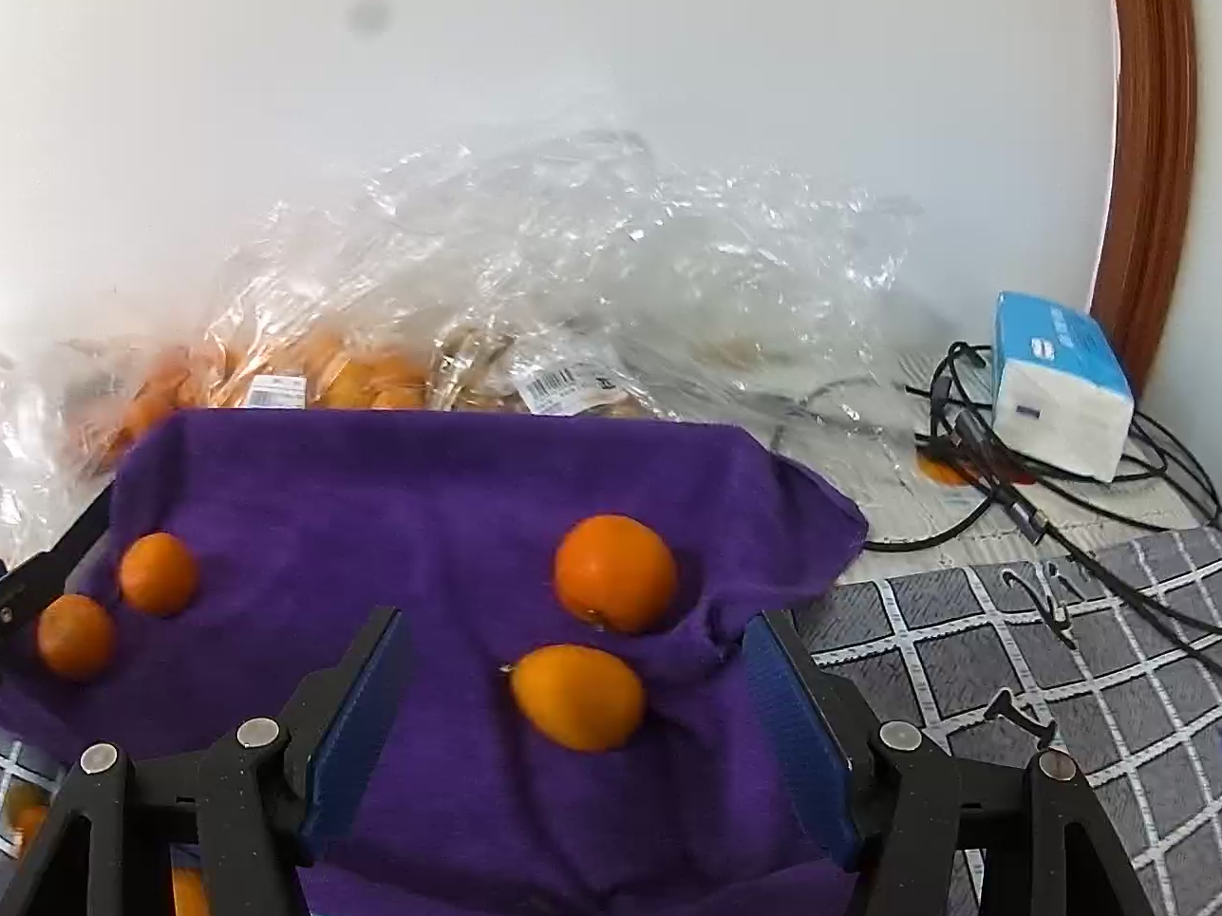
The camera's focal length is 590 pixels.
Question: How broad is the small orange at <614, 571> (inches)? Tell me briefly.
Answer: Close to 1.6 inches.

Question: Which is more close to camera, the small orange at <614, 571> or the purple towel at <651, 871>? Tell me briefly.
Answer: Going with the purple towel.

